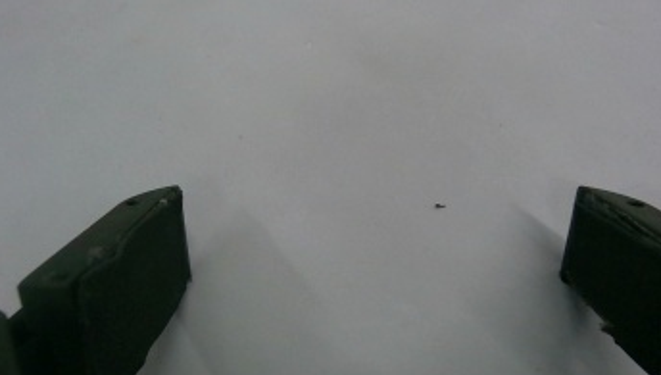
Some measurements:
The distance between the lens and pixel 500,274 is 98 mm.
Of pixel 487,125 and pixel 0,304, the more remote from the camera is pixel 487,125.
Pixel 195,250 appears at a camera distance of 102 mm.
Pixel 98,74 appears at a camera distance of 128 mm.
